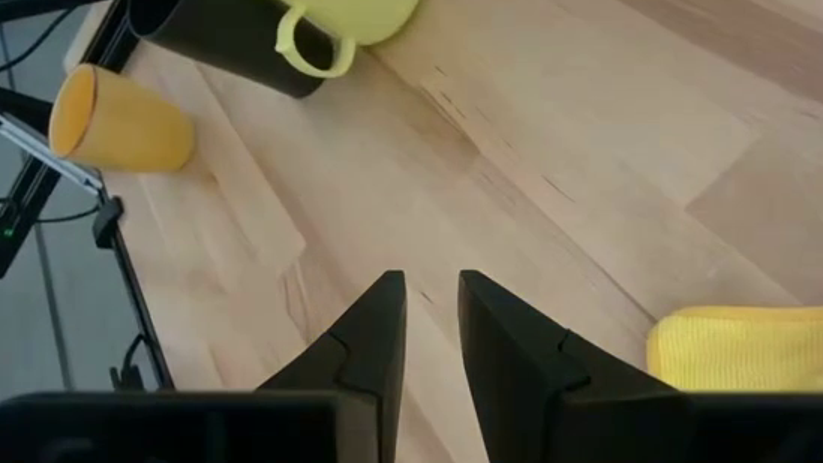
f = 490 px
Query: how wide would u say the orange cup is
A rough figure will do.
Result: approx. 8 centimetres
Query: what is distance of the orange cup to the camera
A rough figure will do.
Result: approx. 42 centimetres
